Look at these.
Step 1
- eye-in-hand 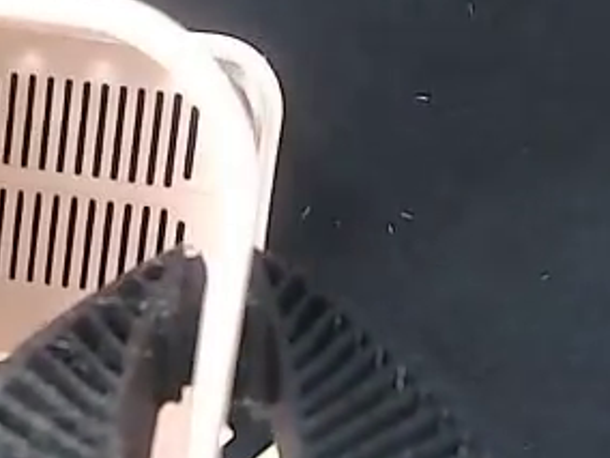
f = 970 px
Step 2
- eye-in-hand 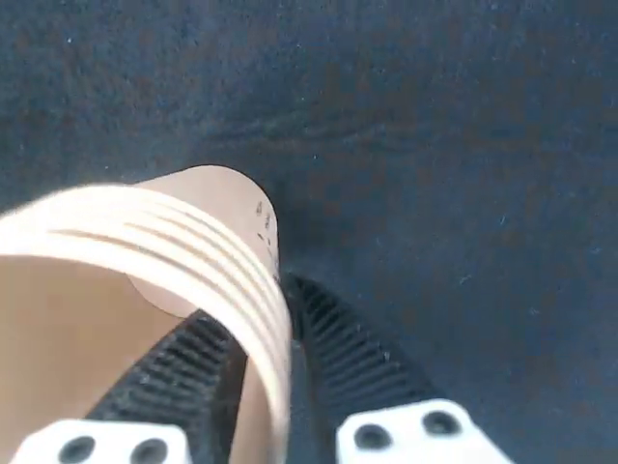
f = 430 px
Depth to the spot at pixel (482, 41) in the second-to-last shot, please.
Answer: 9.8 inches
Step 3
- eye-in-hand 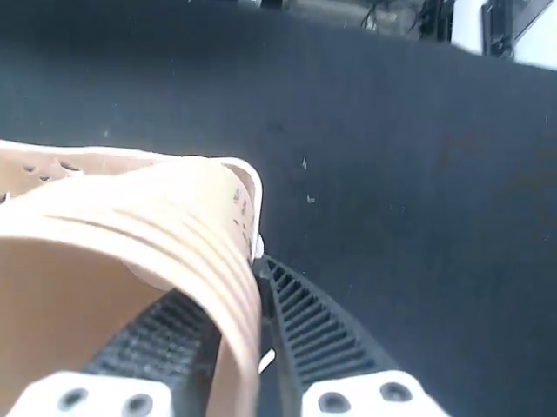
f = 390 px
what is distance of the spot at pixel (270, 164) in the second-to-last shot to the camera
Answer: 6.9 inches
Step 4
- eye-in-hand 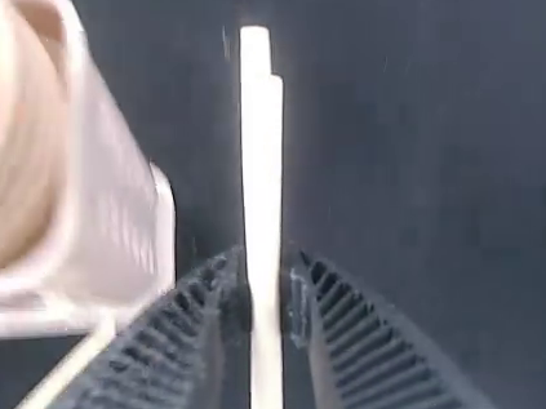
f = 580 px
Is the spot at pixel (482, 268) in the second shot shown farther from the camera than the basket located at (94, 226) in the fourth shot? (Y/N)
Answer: Y
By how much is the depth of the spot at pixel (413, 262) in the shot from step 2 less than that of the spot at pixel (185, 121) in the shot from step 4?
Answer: 4.5 inches
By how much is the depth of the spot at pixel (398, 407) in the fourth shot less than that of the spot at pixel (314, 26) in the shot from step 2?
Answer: 3.0 inches
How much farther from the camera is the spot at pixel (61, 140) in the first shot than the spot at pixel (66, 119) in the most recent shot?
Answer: 3.4 inches
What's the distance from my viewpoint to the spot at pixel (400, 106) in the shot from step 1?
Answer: 9.8 inches
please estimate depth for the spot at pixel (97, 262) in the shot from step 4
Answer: 7.2 inches
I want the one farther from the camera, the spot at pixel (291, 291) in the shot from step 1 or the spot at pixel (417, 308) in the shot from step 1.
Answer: the spot at pixel (417, 308) in the shot from step 1
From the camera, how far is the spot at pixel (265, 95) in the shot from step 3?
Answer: 14.8 inches
